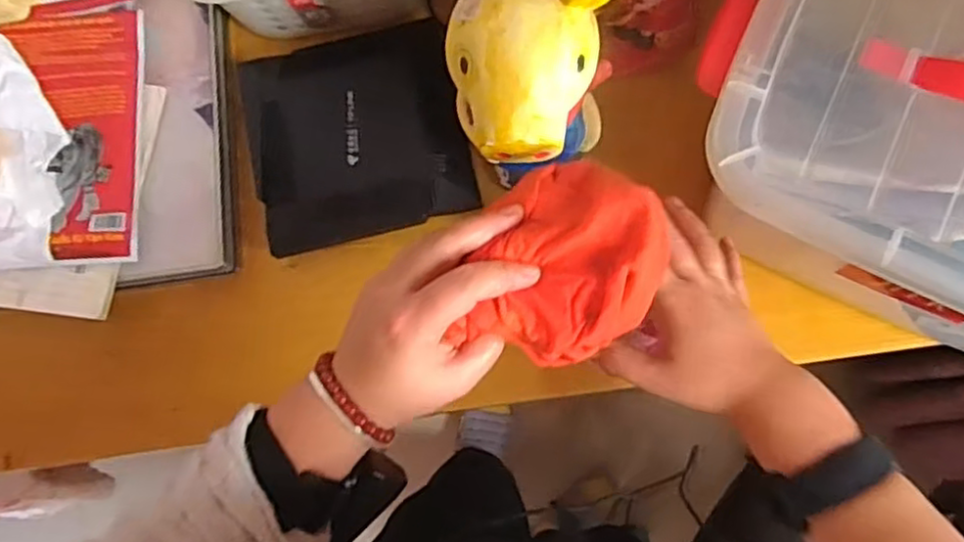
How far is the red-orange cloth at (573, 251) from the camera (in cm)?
36.6
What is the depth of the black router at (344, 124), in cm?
54.9
